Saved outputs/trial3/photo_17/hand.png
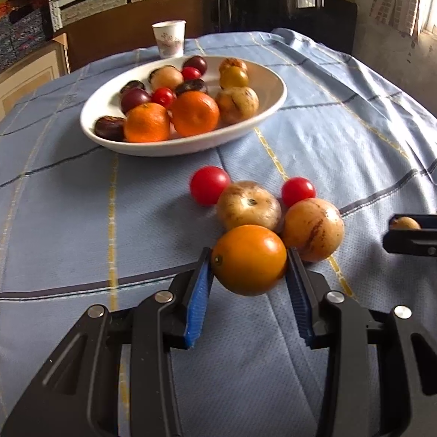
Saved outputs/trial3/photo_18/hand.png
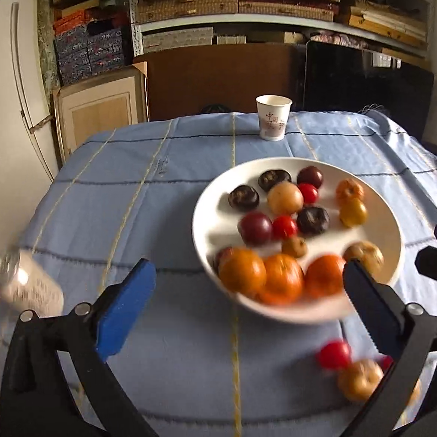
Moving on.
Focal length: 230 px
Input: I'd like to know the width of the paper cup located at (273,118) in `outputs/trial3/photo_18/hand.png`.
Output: 6.1 cm
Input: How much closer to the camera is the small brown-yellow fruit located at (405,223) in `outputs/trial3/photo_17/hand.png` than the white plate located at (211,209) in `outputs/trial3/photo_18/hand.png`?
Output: 14.6 cm
